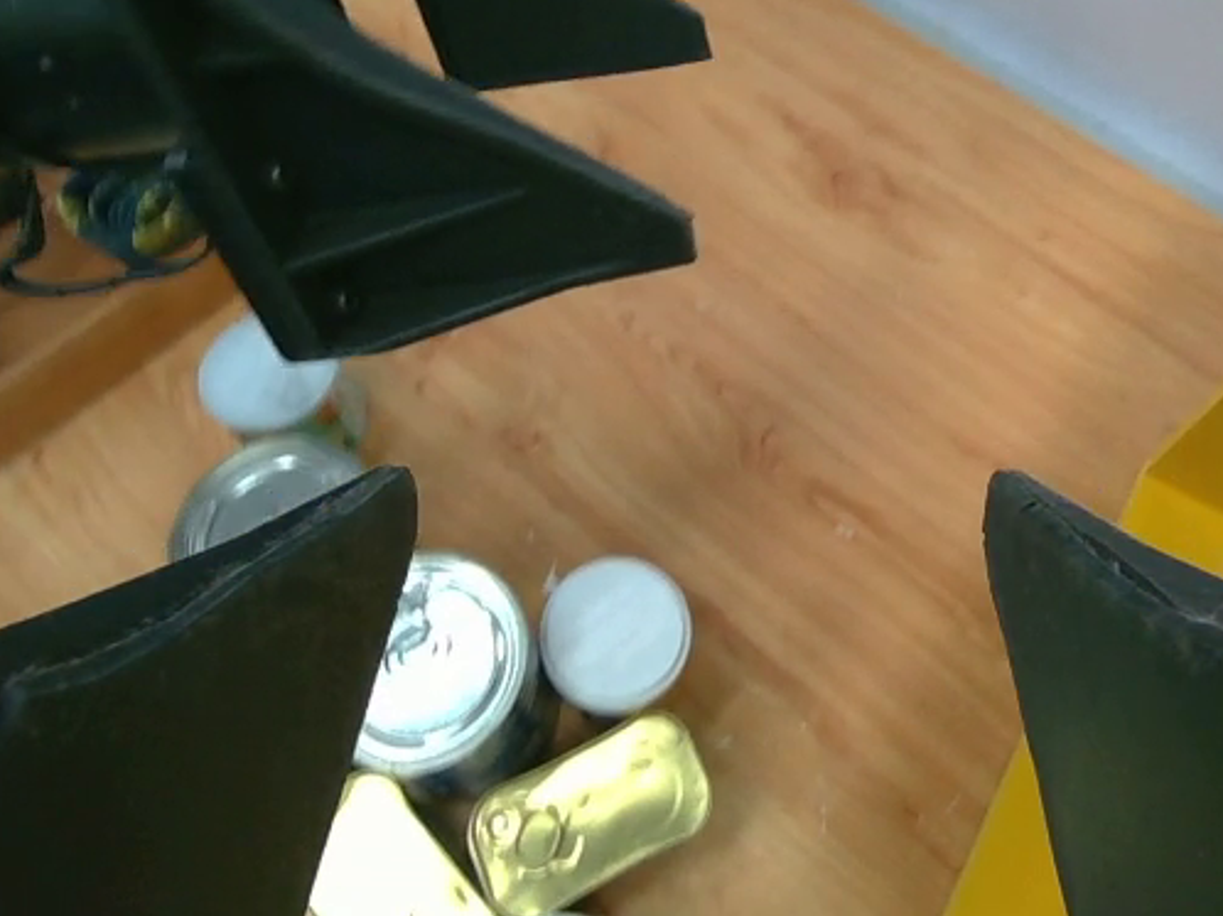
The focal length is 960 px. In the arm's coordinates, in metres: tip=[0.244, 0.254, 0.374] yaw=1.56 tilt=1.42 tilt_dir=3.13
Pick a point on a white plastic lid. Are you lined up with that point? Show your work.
White plastic lid: pixel (615, 620)
Spot straight below the gripper: (685, 789)
Gap right in the picture ≈ -0.034 m
Gap up in the picture ≈ 0.066 m
Picture right, in the arm's axes = (cos(yaw), sin(yaw)) = (cos(1.56), sin(1.56)) = (0.011, 1.000)
Picture up, in the arm's axes = (-sin(yaw), cos(yaw)) = (-1.000, 0.011)
Move = gap right · picture right + gap up · picture up = -0.034 · (0.011, 1.000) + 0.066 · (-1.000, 0.011) = (-0.066, -0.033) m
Target = tip + move = (0.244, 0.254) + (-0.066, -0.033) = (0.178, 0.221) m
Length of the move = √((-0.066)² + (-0.033)²) = 0.074 m
Lined up (within 0.02 m)? 0.074 ≥ 0.02, so no
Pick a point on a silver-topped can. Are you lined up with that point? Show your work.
Silver-topped can: pixel (271, 475)
Spot straight below the gripper: (685, 789)
Gap right in the picture ≈ -0.183 m
Gap up in the picture ≈ 0.113 m
Picture right, in the arm's axes = (cos(yaw), sin(yaw)) = (cos(1.56), sin(1.56)) = (0.011, 1.000)
Picture up, in the arm's axes = (-sin(yaw), cos(yaw)) = (-1.000, 0.011)
Move = gap right · picture right + gap up · picture up = -0.183 · (0.011, 1.000) + 0.113 · (-1.000, 0.011) = (-0.115, -0.182) m
Target = tip + move = (0.244, 0.254) + (-0.115, -0.182) = (0.129, 0.072) m
Length of the move = √((-0.115)² + (-0.182)²) = 0.215 m
Lined up (within 0.02 m)? 0.215 ≥ 0.02, so no
